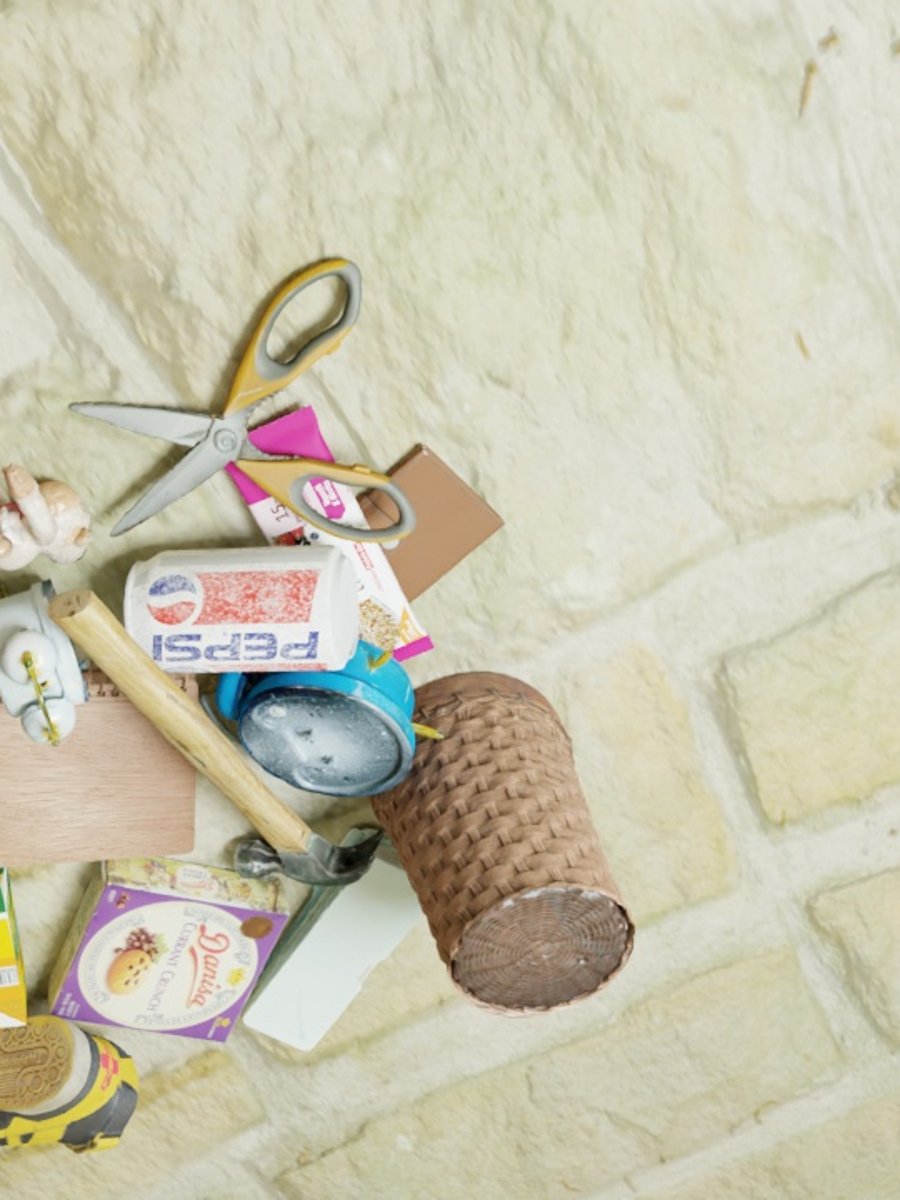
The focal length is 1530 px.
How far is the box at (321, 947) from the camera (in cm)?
117.7
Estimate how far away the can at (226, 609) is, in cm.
96.3
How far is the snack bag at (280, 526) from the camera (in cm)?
98.8
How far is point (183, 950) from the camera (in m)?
1.142
